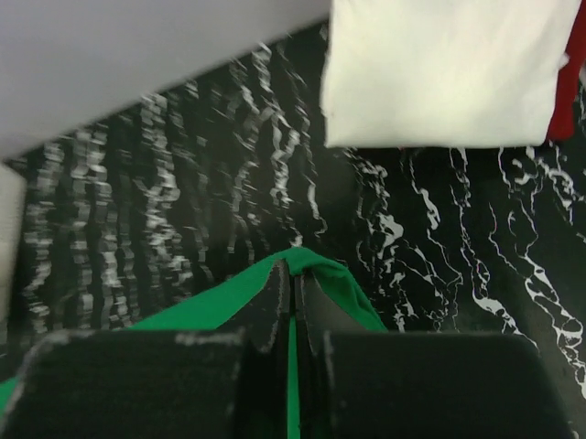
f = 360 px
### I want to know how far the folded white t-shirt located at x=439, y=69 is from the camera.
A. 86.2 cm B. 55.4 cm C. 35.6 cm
C

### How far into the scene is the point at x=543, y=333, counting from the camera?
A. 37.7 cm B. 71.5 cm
A

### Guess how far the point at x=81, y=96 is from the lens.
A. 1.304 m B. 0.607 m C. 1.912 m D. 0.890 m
B

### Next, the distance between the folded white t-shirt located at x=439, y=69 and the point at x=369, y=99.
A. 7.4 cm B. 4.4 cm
A

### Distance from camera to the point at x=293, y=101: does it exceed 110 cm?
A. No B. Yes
A

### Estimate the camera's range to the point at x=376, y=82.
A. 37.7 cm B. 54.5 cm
A

